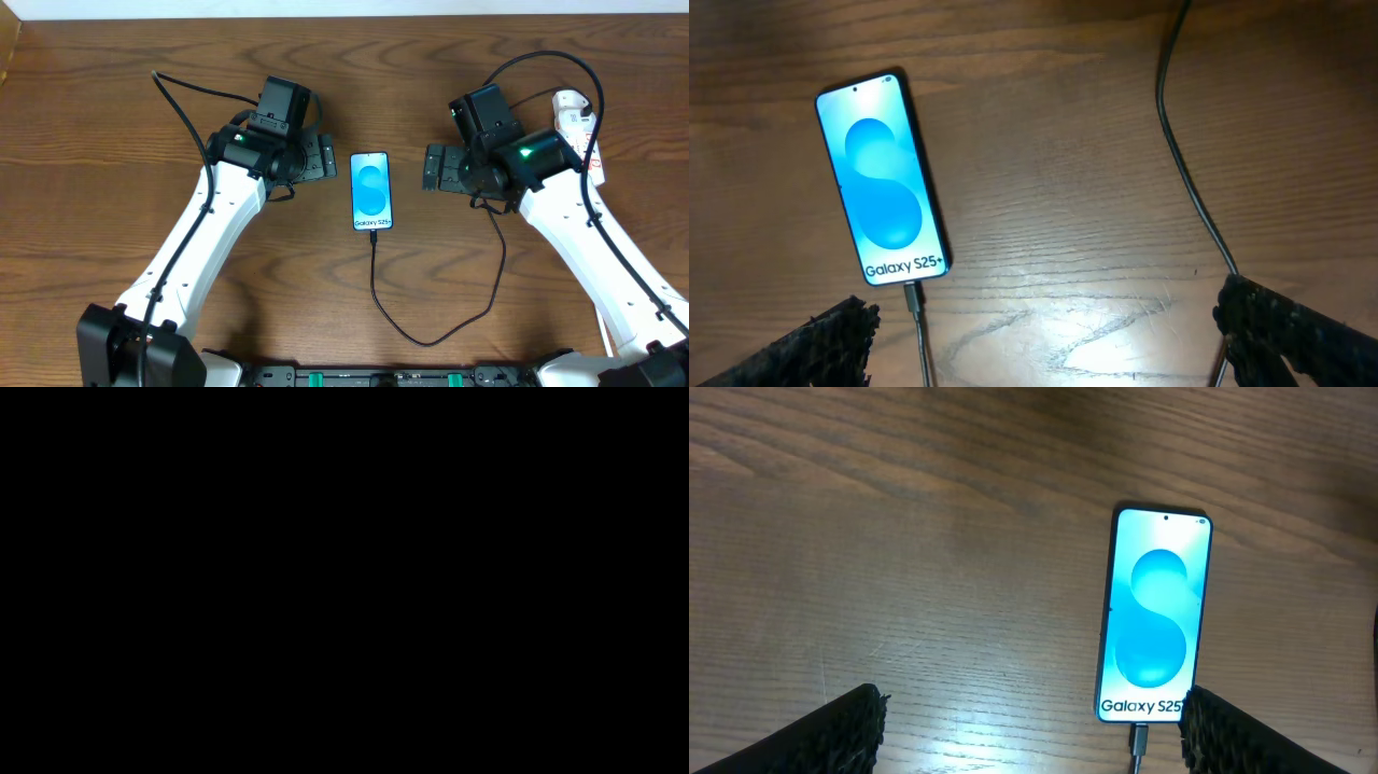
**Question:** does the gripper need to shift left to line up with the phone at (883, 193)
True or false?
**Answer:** True

